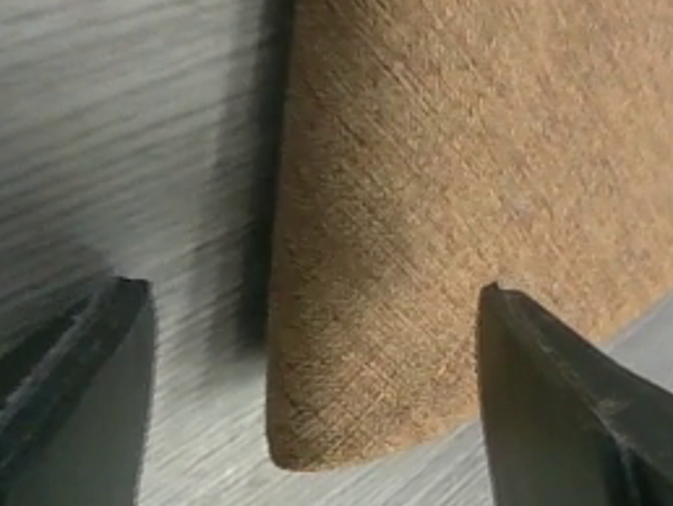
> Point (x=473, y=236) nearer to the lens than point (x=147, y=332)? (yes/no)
No.
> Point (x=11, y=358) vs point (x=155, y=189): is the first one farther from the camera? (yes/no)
No.
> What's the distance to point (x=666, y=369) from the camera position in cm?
37.2
